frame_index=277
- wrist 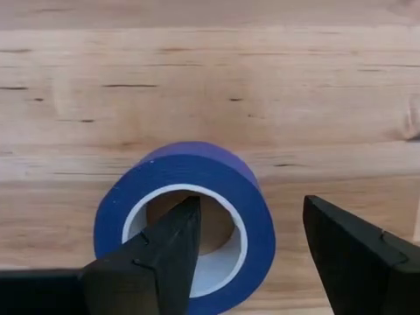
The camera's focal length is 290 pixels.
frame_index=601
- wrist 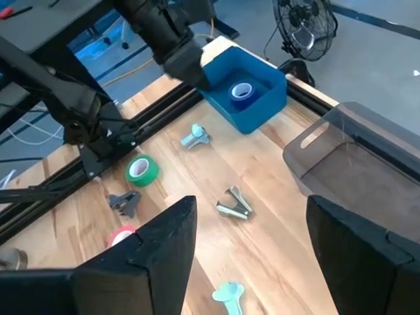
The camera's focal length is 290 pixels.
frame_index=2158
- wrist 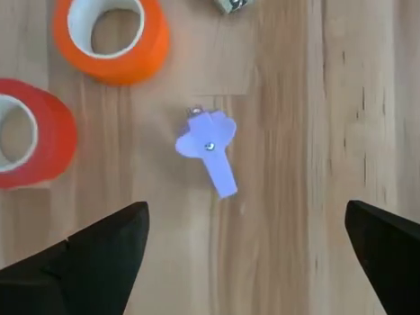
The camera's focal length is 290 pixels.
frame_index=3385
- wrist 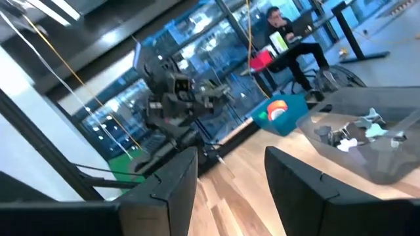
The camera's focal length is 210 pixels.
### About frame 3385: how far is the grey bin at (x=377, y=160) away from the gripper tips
31.0 centimetres.

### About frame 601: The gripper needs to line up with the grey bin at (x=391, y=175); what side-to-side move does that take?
Right 22.4 centimetres.

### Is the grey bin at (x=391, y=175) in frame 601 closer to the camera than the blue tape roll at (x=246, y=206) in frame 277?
No.

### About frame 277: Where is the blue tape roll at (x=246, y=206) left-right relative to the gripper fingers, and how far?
Left 0.5 centimetres.

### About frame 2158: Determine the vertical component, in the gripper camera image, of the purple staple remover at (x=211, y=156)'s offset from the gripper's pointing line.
Up 0.4 centimetres.

